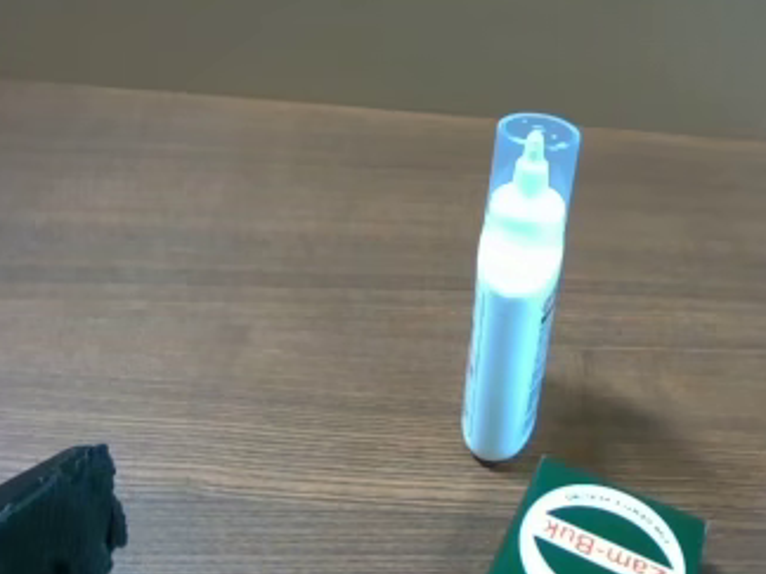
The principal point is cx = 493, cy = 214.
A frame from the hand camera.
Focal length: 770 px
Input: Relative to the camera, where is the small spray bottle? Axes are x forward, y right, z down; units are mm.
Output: (271, 15, -18)
